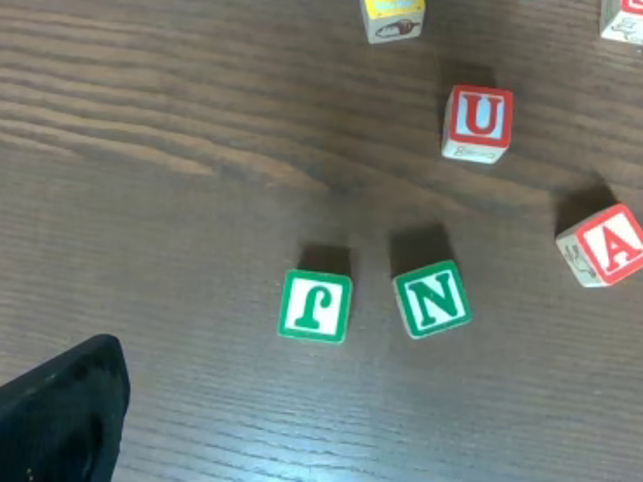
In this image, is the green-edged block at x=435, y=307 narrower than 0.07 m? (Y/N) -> Y
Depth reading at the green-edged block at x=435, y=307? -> about 0.256 m
